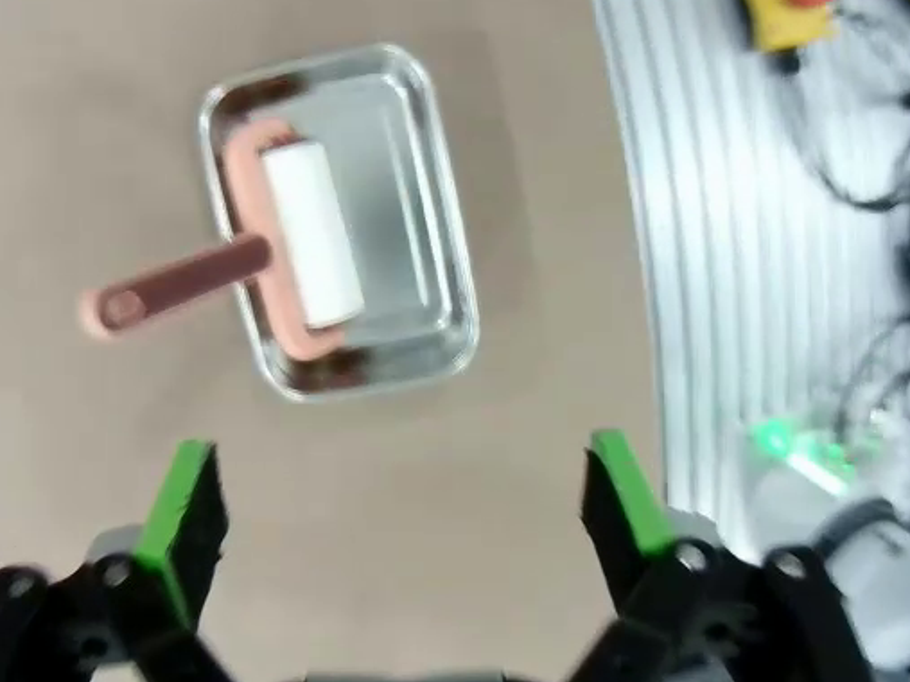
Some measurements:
What sign is the roller's horizontal offset from centre if rightward counts as positive, negative or positive? negative
After spinning the image a half circle, would the roller lie left or right of centre? right
If the white roll is struck on the side facing toward the handle, which way does it get knocked from the camera's view, right or left? right
If each object's y is its pixel distance from the top edge of the image, which is nearer zero, the handle or the white roll? the white roll
Supposing the image were spun a quarter turn twice, would the handle lie to the left or right of the white roll? right
